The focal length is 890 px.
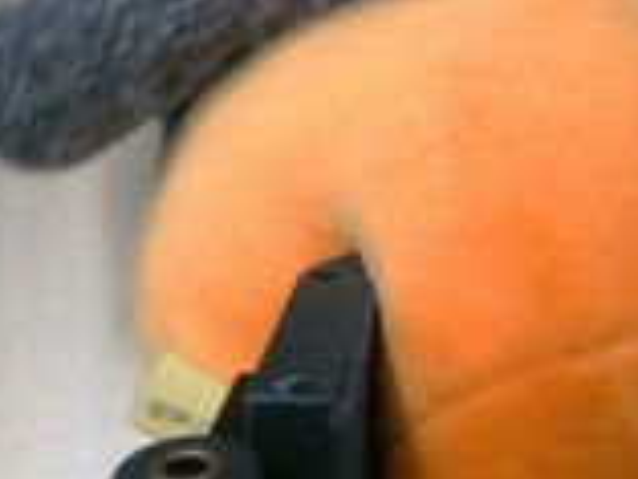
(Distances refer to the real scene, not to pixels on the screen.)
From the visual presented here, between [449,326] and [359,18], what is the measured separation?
0.221 feet

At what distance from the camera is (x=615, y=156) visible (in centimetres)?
10.9

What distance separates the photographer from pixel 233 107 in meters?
0.15

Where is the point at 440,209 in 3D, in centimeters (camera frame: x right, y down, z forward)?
(1.3, -0.3, 9.5)

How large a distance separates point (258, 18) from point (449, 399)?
0.294ft

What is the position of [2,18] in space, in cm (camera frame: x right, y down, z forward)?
(-5.9, -4.2, 17.9)

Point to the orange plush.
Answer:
(538, 237)

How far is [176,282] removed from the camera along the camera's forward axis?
0.13 meters

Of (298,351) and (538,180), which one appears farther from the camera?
(538,180)

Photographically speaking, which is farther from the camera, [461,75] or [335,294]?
[461,75]

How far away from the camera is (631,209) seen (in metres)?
0.10

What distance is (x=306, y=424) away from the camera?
0.07 m

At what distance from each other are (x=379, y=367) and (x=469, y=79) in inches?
1.89

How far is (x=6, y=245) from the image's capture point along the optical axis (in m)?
0.26

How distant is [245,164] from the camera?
13.8 cm

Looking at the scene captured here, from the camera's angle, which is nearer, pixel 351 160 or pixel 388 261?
pixel 388 261

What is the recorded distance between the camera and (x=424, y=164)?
0.11 metres
